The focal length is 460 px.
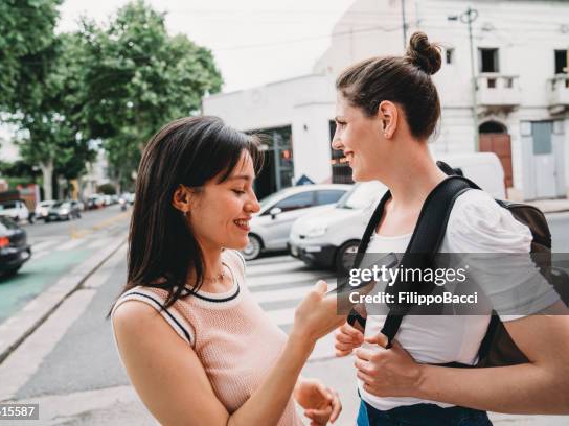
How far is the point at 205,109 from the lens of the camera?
22770mm

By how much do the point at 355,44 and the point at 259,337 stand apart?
79.7ft

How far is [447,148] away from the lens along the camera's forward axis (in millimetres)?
19000

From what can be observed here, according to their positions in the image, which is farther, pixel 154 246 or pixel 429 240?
pixel 154 246

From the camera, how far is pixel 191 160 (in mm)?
1399

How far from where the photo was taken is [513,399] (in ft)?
3.60

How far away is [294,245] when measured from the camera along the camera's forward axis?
28.3 ft

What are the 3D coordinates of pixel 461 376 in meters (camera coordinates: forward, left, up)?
(1.16, -0.44, -0.41)

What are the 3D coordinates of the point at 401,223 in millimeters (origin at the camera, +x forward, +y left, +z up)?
(1404, -353, -33)

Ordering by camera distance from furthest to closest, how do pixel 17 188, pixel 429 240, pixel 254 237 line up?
pixel 17 188 → pixel 254 237 → pixel 429 240

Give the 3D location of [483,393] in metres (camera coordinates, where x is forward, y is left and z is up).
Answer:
(1.13, -0.48, -0.44)

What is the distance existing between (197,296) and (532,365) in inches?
35.5

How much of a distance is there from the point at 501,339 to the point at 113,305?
1061mm

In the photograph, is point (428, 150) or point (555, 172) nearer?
point (428, 150)

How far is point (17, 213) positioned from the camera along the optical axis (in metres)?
33.3

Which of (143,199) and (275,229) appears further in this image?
(275,229)

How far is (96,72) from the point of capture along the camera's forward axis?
61.9 ft

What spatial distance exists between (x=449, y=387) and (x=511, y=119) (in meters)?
21.2

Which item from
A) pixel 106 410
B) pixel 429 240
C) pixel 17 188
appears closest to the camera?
pixel 429 240

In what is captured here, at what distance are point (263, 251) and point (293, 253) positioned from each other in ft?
6.69

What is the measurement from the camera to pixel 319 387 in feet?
5.23

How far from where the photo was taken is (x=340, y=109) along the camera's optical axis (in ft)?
4.90

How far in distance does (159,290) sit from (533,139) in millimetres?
21982
